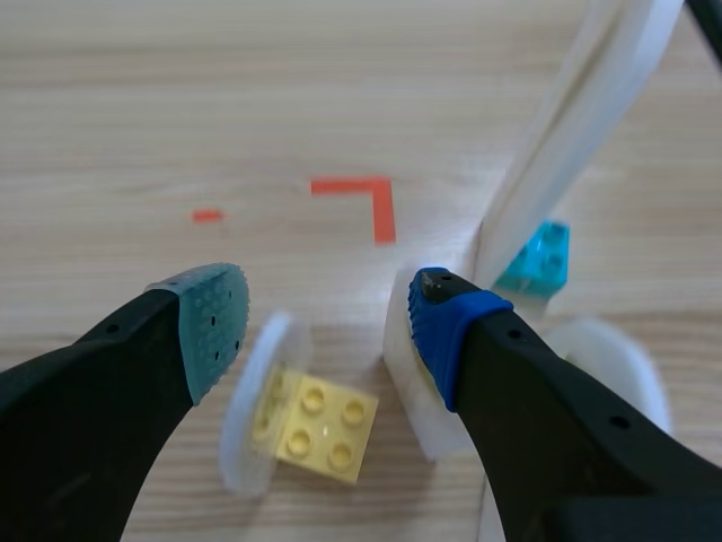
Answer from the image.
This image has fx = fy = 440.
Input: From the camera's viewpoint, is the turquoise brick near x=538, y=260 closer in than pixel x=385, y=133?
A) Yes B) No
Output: A)
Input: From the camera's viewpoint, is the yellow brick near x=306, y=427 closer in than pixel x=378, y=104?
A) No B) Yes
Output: B)
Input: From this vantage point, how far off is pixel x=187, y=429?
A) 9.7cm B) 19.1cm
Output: B)
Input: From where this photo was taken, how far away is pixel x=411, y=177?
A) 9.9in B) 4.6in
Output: A)
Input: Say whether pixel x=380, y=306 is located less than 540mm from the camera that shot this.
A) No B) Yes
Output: B)
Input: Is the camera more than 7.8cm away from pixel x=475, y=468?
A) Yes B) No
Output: A)
